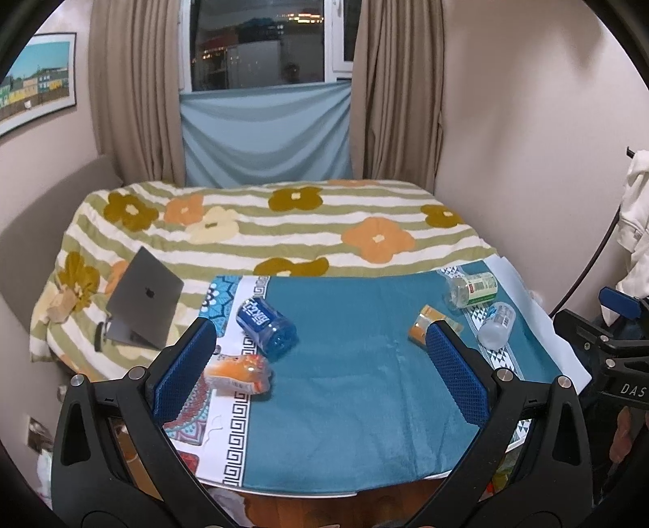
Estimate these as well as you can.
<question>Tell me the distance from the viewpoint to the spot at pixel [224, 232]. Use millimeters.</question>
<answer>Looks like 951 mm.</answer>
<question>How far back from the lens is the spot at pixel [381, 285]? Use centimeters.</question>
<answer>Depth: 49.2 cm.</answer>
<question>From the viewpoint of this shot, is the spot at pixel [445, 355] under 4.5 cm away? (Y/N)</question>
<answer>N.</answer>
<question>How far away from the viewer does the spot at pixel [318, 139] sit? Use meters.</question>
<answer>I'd say 1.451 m.</answer>
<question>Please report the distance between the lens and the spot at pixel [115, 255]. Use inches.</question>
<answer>29.2 in.</answer>
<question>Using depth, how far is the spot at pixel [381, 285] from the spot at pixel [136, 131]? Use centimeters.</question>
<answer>Straight line: 149.2 cm.</answer>
